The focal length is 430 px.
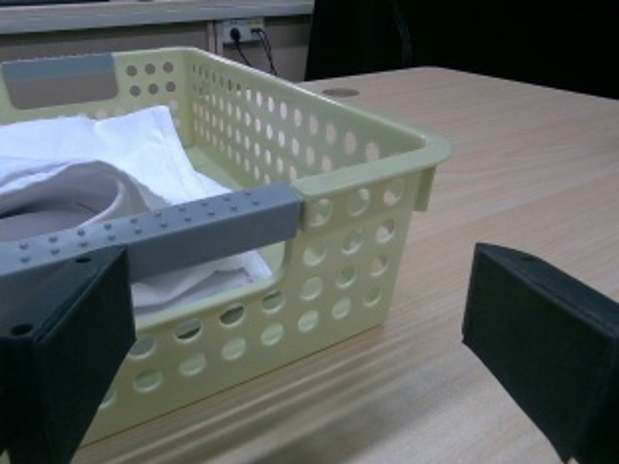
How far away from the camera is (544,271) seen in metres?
0.09

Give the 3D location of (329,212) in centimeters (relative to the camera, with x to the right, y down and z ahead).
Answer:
(0.6, -0.6, 13.6)

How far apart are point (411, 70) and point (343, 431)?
0.67 metres

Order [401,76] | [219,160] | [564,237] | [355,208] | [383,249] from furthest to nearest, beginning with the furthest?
[401,76], [219,160], [564,237], [383,249], [355,208]

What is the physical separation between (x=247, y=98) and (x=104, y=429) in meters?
0.20

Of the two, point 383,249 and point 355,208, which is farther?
point 383,249

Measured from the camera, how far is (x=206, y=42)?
1.63 meters

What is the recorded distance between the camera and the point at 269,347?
157mm

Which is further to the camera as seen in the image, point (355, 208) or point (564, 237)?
point (564, 237)

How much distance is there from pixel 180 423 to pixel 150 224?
83 millimetres

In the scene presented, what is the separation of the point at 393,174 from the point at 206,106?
0.817 feet

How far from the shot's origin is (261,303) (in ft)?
0.47

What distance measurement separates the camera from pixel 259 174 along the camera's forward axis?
0.28 meters

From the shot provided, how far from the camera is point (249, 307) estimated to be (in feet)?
0.46

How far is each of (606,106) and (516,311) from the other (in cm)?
55.8

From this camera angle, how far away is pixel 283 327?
15.6cm

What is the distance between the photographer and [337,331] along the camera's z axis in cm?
17.6

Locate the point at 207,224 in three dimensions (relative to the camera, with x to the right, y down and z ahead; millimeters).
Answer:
(-24, -2, 101)

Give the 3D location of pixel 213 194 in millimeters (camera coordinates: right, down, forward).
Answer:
(-56, -22, 249)

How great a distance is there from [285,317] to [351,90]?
48.7 cm

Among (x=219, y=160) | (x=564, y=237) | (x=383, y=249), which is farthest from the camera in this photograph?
(x=219, y=160)

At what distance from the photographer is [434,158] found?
140mm

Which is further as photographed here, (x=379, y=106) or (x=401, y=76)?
(x=401, y=76)
